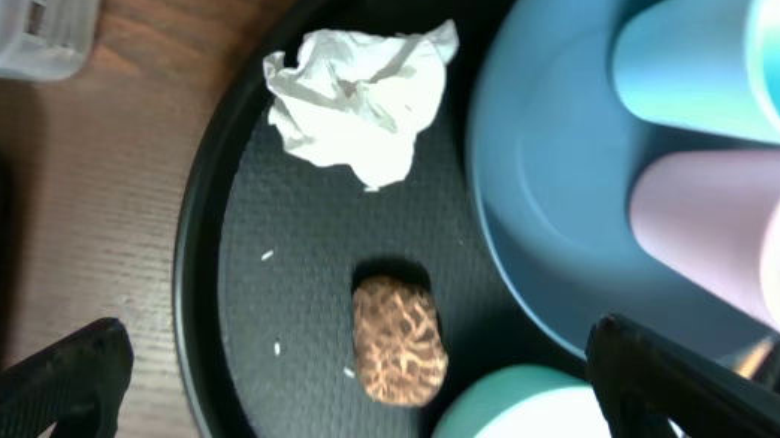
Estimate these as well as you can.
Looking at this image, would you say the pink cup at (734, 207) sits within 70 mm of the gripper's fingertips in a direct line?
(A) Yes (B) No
B
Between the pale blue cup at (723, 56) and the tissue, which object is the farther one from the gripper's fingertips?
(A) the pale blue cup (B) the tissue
A
